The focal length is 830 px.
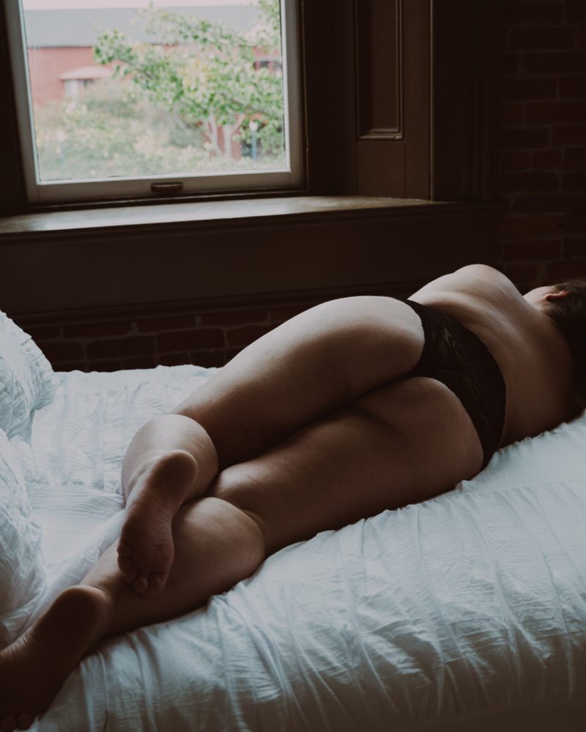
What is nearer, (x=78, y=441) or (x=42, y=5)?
(x=78, y=441)

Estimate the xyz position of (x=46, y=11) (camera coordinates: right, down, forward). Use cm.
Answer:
(-85, -122, 284)

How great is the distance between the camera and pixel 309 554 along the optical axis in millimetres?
1168

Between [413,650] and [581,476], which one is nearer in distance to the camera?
[413,650]

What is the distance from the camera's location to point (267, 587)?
1101 millimetres

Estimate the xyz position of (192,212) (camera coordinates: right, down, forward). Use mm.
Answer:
(-344, -524, 2828)

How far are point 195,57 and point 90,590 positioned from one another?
2416 millimetres

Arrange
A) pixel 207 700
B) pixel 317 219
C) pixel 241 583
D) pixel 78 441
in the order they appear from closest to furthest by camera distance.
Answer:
pixel 207 700 < pixel 241 583 < pixel 78 441 < pixel 317 219

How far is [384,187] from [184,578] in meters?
2.19

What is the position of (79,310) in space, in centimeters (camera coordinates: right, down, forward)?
(-70, -18, 271)

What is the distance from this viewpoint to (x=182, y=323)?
285cm

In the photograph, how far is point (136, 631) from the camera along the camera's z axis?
1029mm

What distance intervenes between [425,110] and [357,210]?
0.41 m

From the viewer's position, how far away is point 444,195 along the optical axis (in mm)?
2863

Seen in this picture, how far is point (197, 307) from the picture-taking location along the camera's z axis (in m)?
2.81

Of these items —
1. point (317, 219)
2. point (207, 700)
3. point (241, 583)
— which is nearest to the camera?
point (207, 700)

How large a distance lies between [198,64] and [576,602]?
8.04 ft

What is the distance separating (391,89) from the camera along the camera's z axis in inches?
113

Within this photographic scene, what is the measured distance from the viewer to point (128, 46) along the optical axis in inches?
114

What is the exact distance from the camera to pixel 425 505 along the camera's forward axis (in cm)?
129

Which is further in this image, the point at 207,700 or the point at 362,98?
the point at 362,98

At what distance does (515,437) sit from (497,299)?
0.96 ft

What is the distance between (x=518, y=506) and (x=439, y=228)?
1750 millimetres
